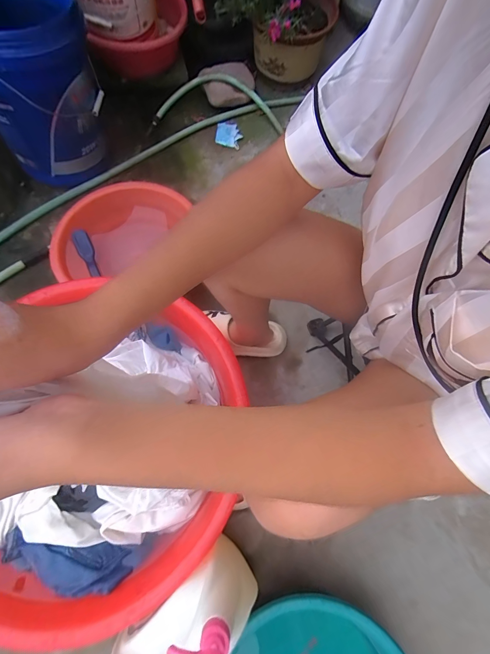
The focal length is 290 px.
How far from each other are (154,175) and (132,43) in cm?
36.4

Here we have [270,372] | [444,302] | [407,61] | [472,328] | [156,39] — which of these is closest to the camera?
[407,61]

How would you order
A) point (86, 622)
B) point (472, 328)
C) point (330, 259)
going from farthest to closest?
point (86, 622)
point (330, 259)
point (472, 328)

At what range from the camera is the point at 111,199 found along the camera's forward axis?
76.7cm

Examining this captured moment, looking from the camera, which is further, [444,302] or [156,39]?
[156,39]

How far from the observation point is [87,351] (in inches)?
7.11

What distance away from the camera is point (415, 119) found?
0.21 metres

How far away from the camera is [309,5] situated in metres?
0.92

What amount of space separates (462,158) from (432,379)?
0.773 ft

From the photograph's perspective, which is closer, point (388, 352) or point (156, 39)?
point (388, 352)

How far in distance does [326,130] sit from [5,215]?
39.33 inches

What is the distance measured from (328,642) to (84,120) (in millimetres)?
1289

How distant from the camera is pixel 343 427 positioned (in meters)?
0.20

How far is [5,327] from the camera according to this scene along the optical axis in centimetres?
14.6

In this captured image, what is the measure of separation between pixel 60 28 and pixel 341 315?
2.698 ft

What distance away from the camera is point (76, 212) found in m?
0.74

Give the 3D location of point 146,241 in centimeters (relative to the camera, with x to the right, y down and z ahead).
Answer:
(-28.7, -24.7, 85.2)

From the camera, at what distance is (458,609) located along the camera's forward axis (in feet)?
1.93

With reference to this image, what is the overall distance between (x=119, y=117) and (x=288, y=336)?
0.93 metres

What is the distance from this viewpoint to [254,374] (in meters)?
0.73

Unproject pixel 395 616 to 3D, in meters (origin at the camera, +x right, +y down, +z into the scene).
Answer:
(0.299, 0.577, 0.583)

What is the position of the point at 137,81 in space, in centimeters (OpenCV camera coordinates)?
(-35.7, -81.2, 96.8)

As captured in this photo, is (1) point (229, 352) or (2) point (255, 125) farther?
(2) point (255, 125)
